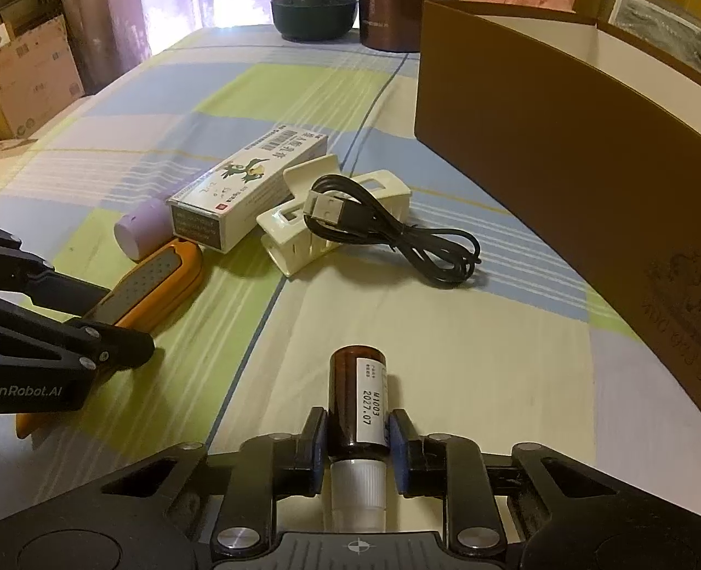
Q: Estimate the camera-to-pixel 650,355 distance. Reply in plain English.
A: In camera coordinates, pixel 650,355 has a depth of 185 millimeters.
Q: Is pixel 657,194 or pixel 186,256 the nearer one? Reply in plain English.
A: Comparing how far pixel 657,194 and pixel 186,256 are from the camera, the nearer is pixel 657,194.
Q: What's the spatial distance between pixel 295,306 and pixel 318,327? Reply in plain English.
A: The segment joining pixel 295,306 and pixel 318,327 has a length of 18 millimeters.
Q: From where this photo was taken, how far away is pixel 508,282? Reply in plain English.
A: Looking through the camera, pixel 508,282 is about 219 millimeters away.
